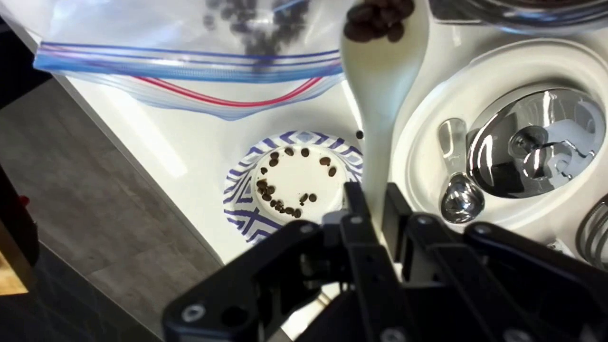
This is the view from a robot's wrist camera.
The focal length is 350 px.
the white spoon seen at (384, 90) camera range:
0.15 m.
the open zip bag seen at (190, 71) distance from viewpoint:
0.22 m.
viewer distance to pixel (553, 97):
0.32 m.
